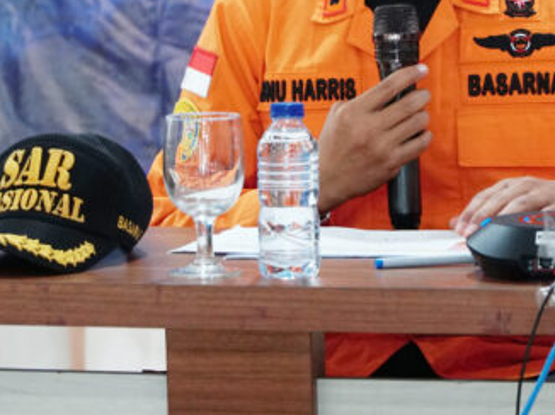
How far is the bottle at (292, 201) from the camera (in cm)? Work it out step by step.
Endpoints: (288, 101), (291, 280)
True size ≈ 16.7 cm
Size in the image = √((291 - 288)² + (280 - 101)²) = 179 px
Focal length ≈ 4470 px
Depth = focal length · true size / size in the image = 4470 · 16.7 / 179 = 417.0 cm
